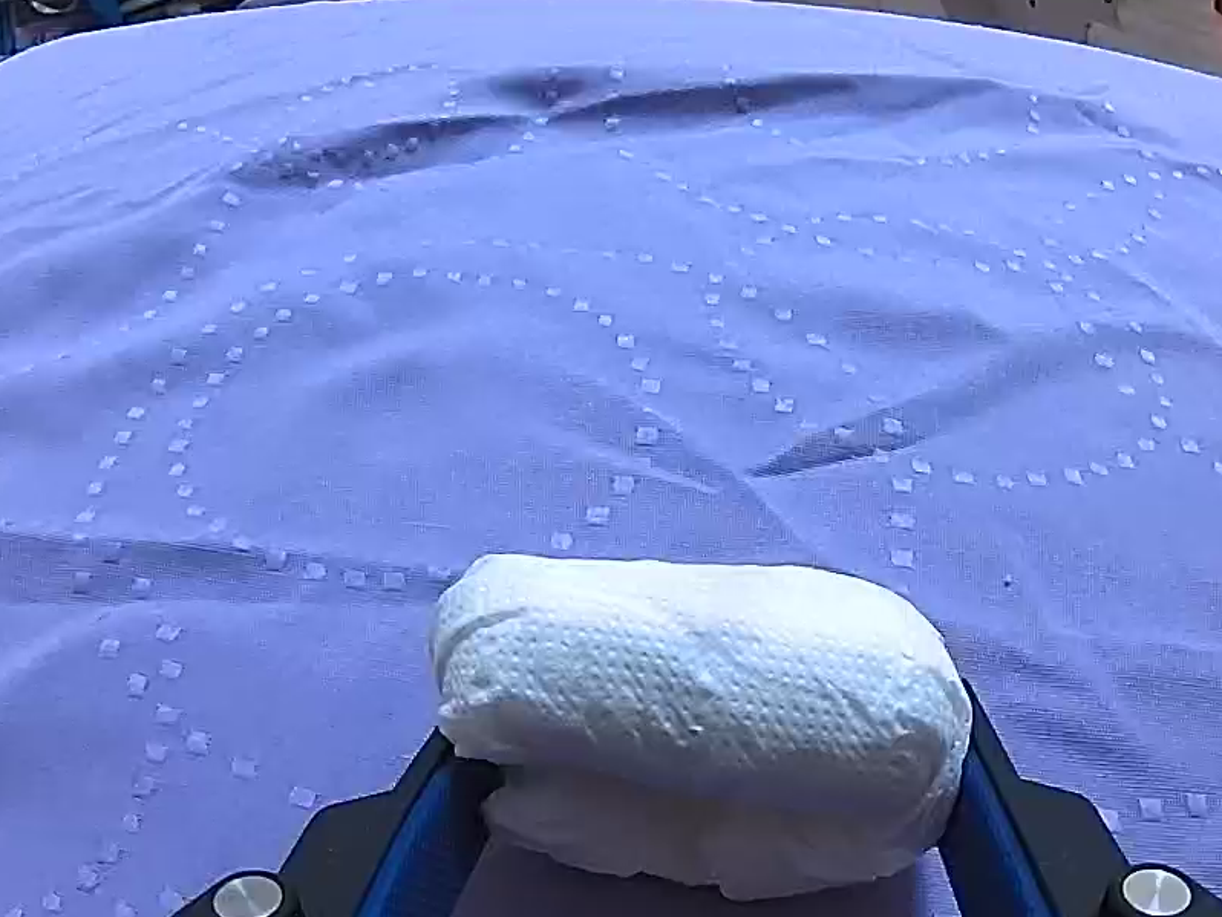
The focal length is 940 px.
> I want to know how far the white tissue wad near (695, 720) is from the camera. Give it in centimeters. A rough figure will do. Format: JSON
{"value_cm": 9}
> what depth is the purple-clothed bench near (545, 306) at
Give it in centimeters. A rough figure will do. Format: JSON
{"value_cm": 20}
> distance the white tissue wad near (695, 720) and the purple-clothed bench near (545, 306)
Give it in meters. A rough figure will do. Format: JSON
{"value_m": 0.13}
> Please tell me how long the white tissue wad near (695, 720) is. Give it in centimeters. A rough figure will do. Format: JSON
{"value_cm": 6}
